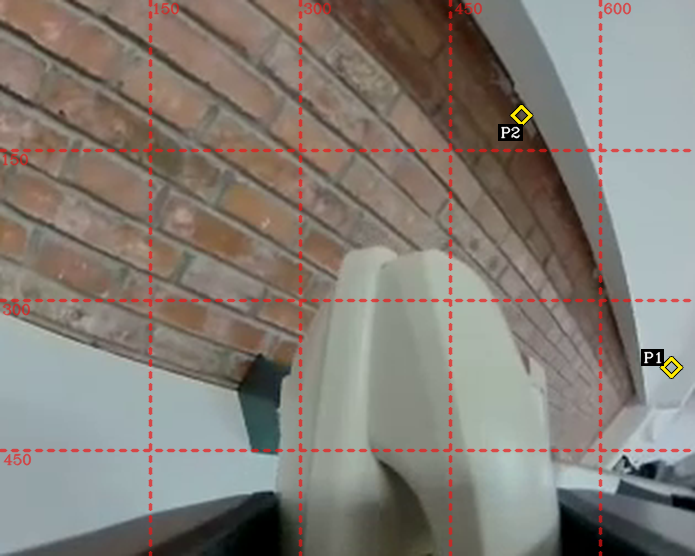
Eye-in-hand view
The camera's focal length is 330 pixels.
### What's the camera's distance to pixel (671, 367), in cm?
180.4 cm

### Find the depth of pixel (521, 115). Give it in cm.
55.8 cm

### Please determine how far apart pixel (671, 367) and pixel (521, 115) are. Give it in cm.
270.9 cm

